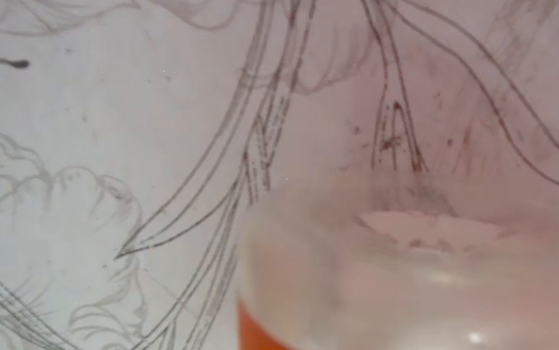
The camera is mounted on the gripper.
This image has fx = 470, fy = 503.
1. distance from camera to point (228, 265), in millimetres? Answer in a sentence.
The camera is separated from point (228, 265) by 122 millimetres.
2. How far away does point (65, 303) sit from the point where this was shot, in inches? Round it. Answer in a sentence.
The estimated depth of point (65, 303) from the camera is 6 inches.
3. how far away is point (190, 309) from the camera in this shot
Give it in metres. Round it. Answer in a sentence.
Measured from the camera, point (190, 309) is 0.13 metres away.
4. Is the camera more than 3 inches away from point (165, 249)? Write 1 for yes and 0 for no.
1
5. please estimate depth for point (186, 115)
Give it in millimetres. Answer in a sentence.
Point (186, 115) appears at a camera distance of 120 millimetres.
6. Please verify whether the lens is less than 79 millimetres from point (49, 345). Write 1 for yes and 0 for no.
0
